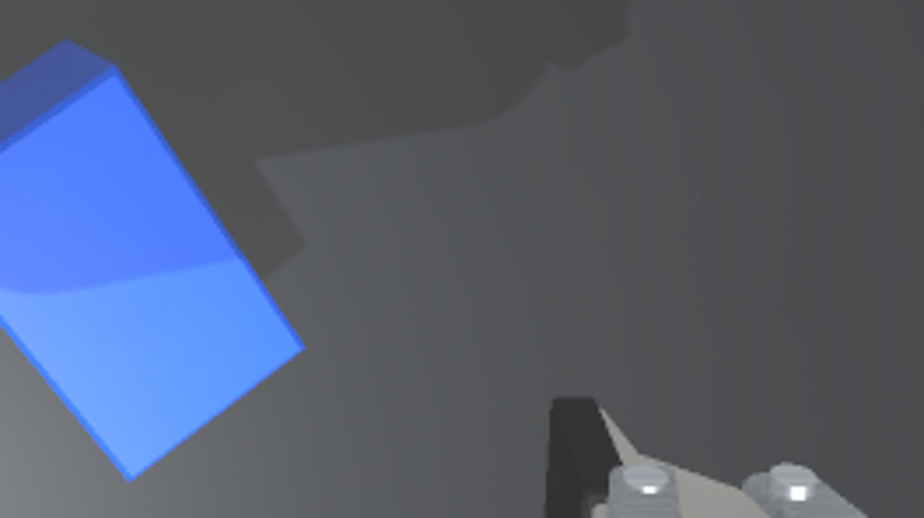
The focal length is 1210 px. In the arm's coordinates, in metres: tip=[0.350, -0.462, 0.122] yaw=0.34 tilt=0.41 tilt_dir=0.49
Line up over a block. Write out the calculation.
Block: at (96, 253)
Where the gripper would land: (105, 265)
Error right in the image ≈ -0.001 m
Error up in the image ≈ 0.003 m
Image right, in the arm's axes = (cos(yaw), sin(yaw)) = (cos(0.34), sin(0.34)) = (0.943, 0.333)
Image up, in the arm's axes = (-sin(yaw), cos(yaw)) = (-0.333, 0.943)
Move = error right · image right + error up · image up = -0.001 · (0.943, 0.333) + 0.003 · (-0.333, 0.943) = (-0.002, 0.002) m
New position = tip + move = (0.350, -0.462) + (-0.002, 0.002) = (0.348, -0.460) m
Distance to move = √((-0.002)² + 0.002²) = 0.003 m
Lined up already (within 0.02 m)? 0.003 < 0.02, so yes
